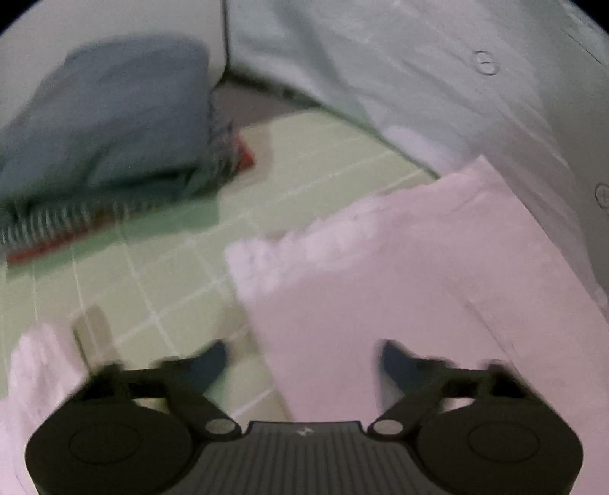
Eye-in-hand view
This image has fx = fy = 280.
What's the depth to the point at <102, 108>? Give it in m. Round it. 0.15
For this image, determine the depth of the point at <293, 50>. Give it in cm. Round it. 29
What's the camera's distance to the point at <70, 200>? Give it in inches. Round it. 6
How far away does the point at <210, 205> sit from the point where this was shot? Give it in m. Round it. 0.21
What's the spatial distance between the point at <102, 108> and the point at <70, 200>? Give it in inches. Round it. 3
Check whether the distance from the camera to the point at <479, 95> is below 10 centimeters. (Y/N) N
